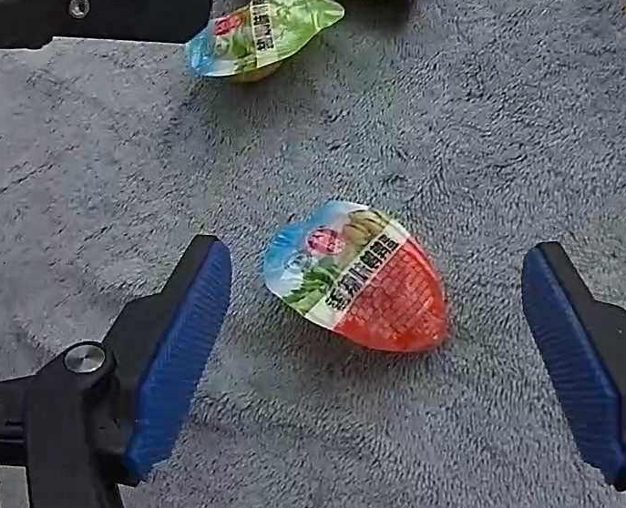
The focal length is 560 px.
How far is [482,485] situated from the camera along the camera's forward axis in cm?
13.1

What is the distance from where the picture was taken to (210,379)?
0.513ft

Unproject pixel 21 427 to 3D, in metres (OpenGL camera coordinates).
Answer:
(-0.044, -0.029, -0.076)

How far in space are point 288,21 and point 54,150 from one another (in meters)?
0.103

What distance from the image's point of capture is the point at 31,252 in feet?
0.608

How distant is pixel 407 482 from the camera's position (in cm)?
13.5

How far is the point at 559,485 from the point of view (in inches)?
4.95

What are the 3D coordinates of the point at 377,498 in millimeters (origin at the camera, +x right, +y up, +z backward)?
(15, -65, -137)

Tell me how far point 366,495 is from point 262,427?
0.033 metres

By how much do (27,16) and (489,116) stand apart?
0.128 meters

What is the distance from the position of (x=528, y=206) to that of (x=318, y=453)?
0.289 feet

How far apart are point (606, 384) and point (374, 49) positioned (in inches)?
5.25

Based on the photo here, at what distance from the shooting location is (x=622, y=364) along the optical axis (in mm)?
77

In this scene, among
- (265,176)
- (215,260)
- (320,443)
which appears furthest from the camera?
(265,176)

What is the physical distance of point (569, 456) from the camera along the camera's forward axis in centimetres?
12.7

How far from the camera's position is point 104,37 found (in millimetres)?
125

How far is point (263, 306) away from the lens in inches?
6.23

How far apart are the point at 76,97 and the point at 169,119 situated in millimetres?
48

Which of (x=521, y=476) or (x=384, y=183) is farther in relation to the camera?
(x=384, y=183)

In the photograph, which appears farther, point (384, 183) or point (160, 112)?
point (160, 112)

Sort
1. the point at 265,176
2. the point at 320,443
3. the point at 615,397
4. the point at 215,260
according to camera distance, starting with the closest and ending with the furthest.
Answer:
the point at 615,397 → the point at 215,260 → the point at 320,443 → the point at 265,176

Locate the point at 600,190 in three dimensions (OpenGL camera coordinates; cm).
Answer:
(8.0, 1.4, -14.1)

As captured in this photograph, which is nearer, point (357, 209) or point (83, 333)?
point (357, 209)
